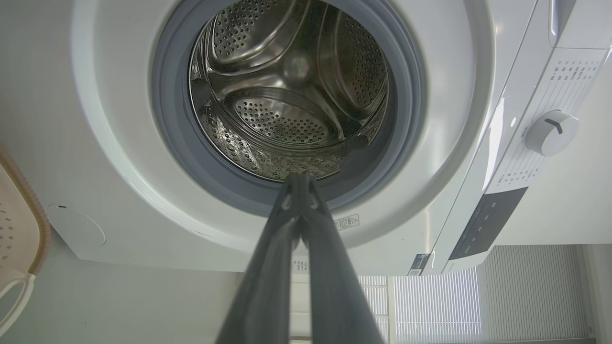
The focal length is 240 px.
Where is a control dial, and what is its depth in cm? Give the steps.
Location: (551, 134)
Edges: (541, 154), (562, 112)
Span in pixels = sqrt((562 - 541)^2 + (154 - 112)^2) = 47 px
Actual span: about 5.5 cm
Distance from the camera = focal length * actual span / span in pixels = 240 * 5.5 / 47 = 28.1 cm
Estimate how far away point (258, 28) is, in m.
0.599
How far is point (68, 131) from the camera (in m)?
0.313
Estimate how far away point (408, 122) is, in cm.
30.2
